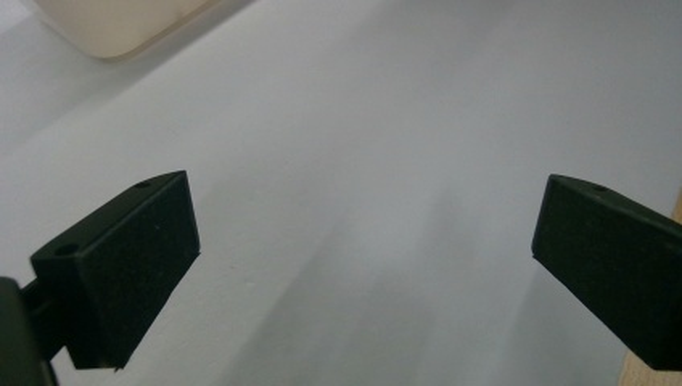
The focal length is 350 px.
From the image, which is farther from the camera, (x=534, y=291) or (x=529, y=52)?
(x=529, y=52)

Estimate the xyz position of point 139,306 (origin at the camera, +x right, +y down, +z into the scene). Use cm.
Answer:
(-4.1, 2.3, 7.0)

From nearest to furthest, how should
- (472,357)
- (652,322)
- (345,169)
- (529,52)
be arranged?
(652,322)
(472,357)
(345,169)
(529,52)

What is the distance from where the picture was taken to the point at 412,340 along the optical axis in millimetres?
123

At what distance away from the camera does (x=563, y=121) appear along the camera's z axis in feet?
0.549

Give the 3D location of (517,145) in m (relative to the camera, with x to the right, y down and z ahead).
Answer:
(0.082, -0.022, 0.162)

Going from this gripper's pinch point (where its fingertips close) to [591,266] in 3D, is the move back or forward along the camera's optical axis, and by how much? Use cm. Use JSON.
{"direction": "back", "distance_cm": 3.7}

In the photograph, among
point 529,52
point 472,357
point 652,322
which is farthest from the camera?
point 529,52

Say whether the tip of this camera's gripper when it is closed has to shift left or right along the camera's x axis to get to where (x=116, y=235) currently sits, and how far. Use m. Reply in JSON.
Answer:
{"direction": "left", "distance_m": 0.052}

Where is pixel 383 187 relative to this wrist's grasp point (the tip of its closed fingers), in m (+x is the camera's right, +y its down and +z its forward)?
(0.009, -0.005, 0.045)

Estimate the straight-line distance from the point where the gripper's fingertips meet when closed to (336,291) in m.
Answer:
0.044

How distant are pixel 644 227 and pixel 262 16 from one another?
0.236m

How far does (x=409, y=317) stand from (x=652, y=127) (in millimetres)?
146

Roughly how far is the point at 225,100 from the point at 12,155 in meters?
0.118

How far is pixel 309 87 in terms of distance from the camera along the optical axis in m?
0.194

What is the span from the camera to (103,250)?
0.202ft

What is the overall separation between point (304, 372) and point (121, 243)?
0.081 metres

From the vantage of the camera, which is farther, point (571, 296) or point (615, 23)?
point (615, 23)

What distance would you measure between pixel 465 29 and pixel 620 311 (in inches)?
7.31

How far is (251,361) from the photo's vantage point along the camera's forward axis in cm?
12.4

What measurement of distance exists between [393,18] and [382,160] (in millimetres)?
110

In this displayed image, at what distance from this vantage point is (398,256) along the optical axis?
0.139 m

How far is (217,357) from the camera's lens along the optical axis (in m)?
0.125

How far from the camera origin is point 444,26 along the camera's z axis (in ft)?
0.694

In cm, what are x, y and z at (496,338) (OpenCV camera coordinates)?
(5.4, 5.1, 12.1)

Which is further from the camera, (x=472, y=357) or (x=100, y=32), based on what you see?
(x=100, y=32)

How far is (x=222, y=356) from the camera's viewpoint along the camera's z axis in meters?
0.126
